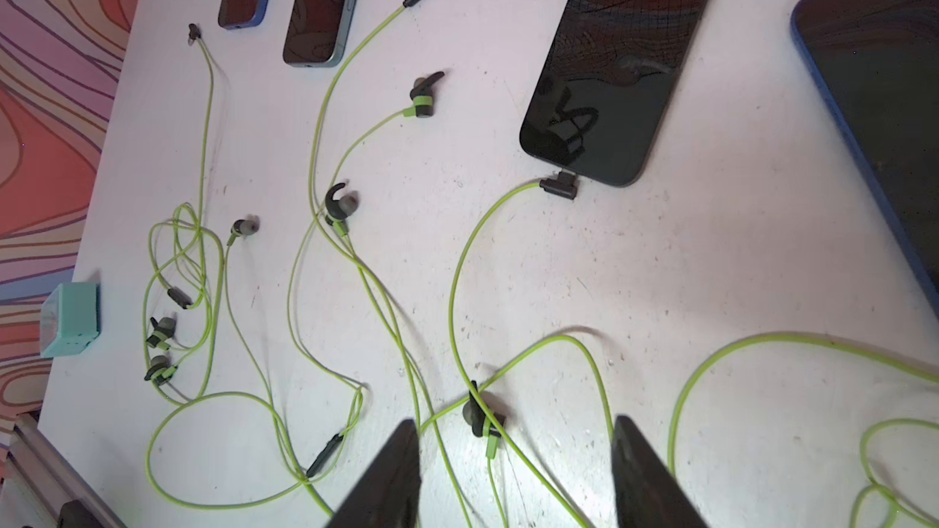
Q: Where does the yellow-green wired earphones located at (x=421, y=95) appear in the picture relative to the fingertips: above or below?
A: Above.
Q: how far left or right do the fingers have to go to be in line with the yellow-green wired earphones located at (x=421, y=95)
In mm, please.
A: Left: 66 mm.
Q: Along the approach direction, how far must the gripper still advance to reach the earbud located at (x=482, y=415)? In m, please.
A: 0.083 m.
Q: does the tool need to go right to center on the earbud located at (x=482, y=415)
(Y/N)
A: N.
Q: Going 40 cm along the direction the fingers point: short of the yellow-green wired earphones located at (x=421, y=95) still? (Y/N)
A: N.
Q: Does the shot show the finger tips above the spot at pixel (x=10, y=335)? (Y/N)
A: N.
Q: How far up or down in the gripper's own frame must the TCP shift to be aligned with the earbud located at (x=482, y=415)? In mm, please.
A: Down: 98 mm.
